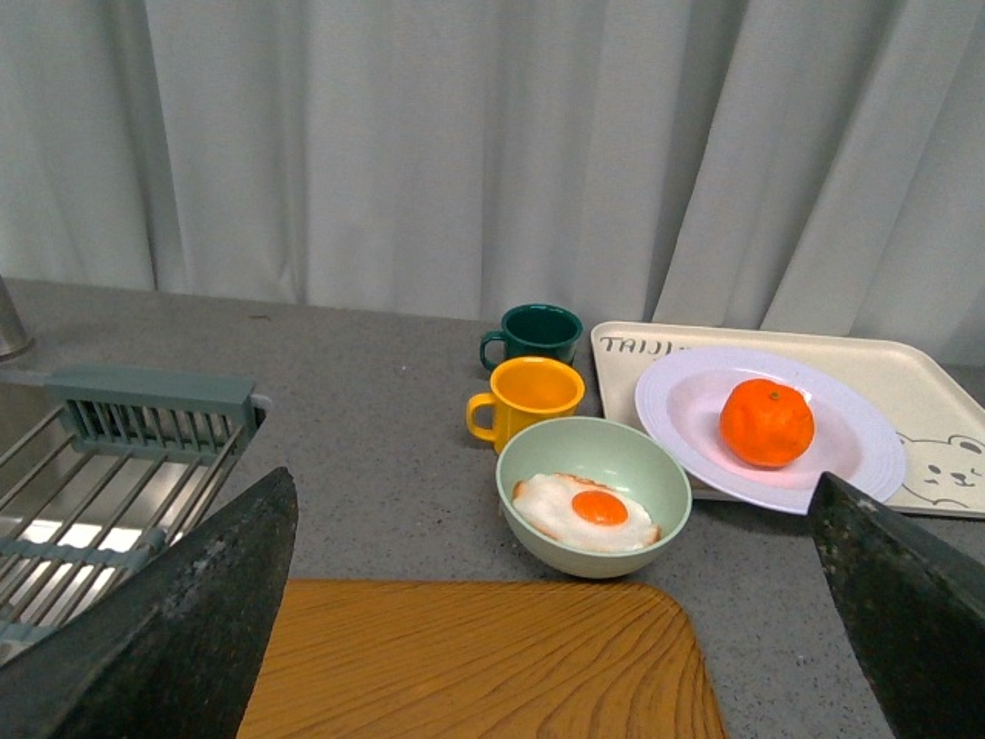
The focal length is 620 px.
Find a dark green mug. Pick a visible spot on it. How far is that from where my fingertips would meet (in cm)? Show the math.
Where the fingertips would meet: pixel (553, 490), depth ~ 10.2 cm
Dark green mug: pixel (539, 330), depth ~ 60.4 cm
Forward = object depth - fingertip depth = 60.4 - 10.2 = 50.2 cm
Right of the fingertips ~ 3.7 cm
Down from the fingertips ~ -6.6 cm
Straight-line distance = sqrt(forward**2 + right**2 + down**2) = sqrt(50.2**2 + 3.7**2 + (-6.6)**2) = 50.8 cm
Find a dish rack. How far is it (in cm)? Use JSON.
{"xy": [125, 465], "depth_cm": 58.5}
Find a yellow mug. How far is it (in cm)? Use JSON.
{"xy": [534, 388], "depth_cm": 52.3}
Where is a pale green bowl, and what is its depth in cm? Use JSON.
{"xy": [601, 450], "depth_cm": 47.4}
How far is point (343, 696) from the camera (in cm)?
32.9
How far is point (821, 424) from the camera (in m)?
0.572
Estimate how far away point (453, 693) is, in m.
0.334
